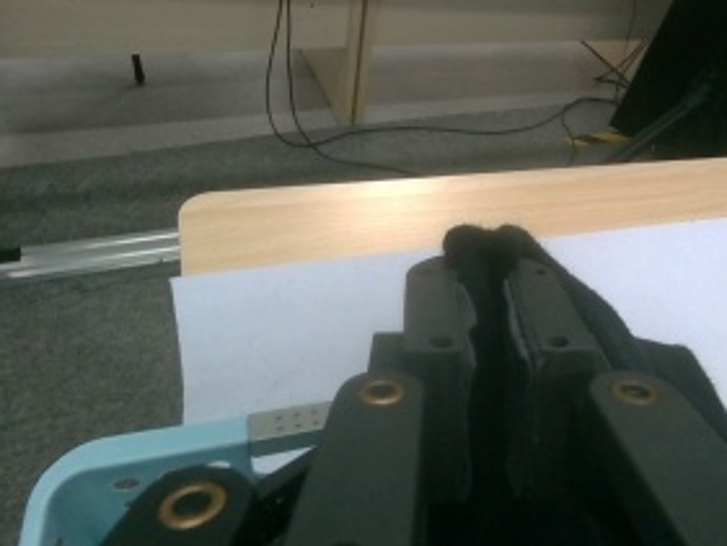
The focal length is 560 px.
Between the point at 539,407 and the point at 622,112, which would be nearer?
the point at 539,407

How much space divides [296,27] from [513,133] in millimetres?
745

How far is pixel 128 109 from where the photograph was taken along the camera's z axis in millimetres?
1583

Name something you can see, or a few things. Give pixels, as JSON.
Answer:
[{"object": "cloth", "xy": [482, 239]}]

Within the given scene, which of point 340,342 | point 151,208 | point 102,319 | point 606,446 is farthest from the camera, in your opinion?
point 151,208

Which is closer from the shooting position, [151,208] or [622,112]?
[151,208]

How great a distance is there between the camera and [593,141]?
1.745m

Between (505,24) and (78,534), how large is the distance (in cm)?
164.6

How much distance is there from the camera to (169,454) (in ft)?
0.638

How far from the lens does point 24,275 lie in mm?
1165

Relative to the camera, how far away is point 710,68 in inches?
54.77

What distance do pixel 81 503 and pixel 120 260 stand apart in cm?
109.9

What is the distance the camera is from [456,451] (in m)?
0.080

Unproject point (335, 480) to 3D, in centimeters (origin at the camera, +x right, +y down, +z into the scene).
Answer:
(-0.3, 2.1, 5.8)

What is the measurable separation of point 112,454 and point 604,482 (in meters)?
0.172

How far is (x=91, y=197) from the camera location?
1.340m

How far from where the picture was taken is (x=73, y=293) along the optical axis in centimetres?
116.1

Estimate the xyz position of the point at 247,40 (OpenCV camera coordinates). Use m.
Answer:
(-0.269, -0.548, 1.350)
